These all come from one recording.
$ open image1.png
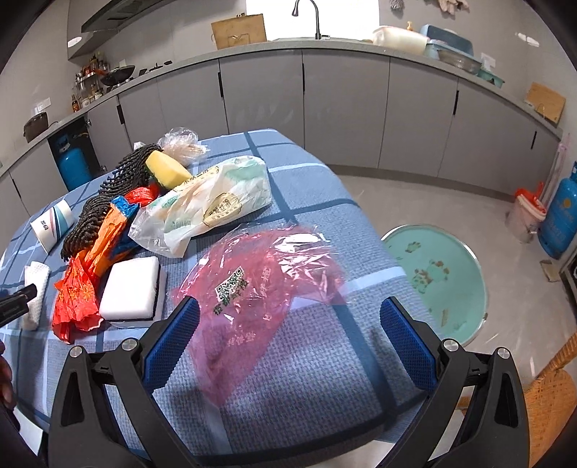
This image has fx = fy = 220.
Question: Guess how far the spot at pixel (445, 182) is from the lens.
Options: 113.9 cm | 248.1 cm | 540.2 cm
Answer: 113.9 cm

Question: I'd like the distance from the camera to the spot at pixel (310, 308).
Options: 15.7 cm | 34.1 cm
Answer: 15.7 cm

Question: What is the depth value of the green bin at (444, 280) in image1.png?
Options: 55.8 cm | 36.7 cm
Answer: 36.7 cm

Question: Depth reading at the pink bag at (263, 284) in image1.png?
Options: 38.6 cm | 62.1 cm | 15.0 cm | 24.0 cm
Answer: 15.0 cm

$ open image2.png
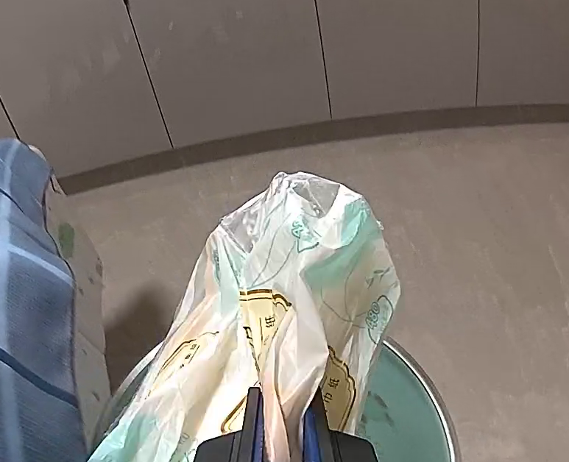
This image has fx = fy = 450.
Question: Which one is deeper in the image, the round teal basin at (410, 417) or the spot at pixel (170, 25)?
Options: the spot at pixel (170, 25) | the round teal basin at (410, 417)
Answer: the spot at pixel (170, 25)

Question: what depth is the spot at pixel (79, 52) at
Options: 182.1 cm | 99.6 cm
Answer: 99.6 cm

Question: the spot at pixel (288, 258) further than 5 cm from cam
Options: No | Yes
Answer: Yes

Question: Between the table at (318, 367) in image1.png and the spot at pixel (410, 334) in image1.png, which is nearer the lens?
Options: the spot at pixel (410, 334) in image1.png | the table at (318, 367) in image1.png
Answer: the spot at pixel (410, 334) in image1.png

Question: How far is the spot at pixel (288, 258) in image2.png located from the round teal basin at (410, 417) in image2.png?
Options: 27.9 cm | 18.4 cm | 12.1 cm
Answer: 18.4 cm

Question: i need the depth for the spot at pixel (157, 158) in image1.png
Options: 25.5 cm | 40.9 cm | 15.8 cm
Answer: 25.5 cm

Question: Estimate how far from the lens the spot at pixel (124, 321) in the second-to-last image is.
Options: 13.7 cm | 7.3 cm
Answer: 13.7 cm

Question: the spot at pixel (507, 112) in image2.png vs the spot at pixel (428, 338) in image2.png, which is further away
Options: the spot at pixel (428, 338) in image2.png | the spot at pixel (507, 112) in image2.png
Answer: the spot at pixel (507, 112) in image2.png

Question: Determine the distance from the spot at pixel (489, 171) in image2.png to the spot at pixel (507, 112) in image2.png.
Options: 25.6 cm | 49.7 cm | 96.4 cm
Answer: 25.6 cm

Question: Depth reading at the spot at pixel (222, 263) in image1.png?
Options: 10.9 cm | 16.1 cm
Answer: 16.1 cm

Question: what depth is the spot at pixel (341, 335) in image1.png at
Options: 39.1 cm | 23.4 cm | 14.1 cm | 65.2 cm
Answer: 14.1 cm

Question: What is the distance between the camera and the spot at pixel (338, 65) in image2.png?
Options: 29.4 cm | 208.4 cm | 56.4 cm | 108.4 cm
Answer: 108.4 cm

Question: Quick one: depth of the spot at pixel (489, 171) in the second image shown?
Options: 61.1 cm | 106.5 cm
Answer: 106.5 cm

